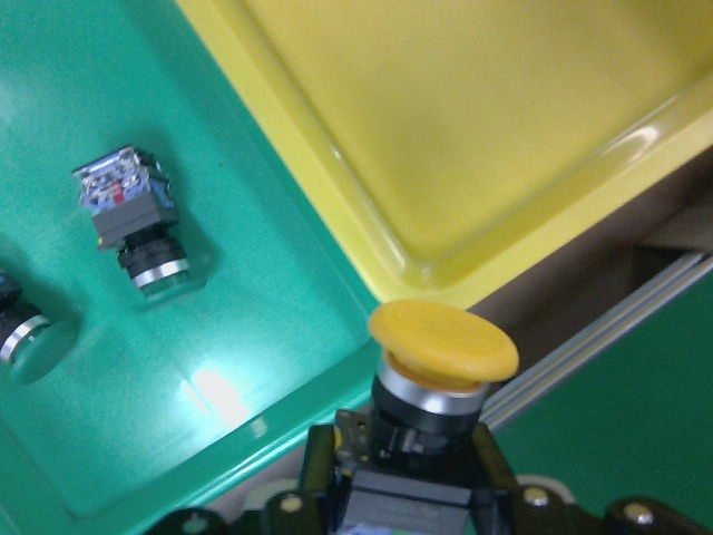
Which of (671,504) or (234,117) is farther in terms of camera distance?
(234,117)

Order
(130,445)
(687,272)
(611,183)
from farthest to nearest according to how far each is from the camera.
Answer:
(130,445), (611,183), (687,272)

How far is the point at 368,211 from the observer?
27.0 cm

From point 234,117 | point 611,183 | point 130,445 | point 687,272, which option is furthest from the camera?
point 130,445

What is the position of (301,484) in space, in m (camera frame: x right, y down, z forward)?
(-0.013, 0.049, 0.118)

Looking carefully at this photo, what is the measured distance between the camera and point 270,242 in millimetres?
282

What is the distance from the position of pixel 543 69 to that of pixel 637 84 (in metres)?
0.051

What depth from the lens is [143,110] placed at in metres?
0.275

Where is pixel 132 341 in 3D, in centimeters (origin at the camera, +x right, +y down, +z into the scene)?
(-12.6, 4.1, 28.9)

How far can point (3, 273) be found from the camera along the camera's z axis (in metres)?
0.279

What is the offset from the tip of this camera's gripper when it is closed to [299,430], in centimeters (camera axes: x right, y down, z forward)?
(-4.3, 2.7, 11.0)

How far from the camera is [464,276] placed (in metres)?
0.258

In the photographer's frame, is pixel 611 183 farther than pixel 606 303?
No

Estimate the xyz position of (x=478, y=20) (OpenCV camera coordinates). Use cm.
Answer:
(6.2, -12.8, 26.9)

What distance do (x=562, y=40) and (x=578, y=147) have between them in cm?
5.6

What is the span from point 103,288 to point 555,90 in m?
0.266

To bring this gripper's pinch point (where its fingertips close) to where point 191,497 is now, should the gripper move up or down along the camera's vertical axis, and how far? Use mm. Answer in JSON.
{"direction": "down", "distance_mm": 64}

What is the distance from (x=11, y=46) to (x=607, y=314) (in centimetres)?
33.1

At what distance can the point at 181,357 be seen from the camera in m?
0.290

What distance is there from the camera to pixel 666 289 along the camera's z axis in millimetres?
226

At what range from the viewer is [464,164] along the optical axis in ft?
0.910

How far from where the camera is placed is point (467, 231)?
282 mm

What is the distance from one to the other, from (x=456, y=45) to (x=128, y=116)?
177 mm

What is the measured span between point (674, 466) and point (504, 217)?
13.9cm

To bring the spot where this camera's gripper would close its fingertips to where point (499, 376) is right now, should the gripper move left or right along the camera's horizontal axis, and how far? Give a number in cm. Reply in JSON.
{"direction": "right", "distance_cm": 2.4}

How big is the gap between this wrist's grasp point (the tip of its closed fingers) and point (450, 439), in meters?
0.036

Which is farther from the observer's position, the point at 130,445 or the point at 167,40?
the point at 130,445
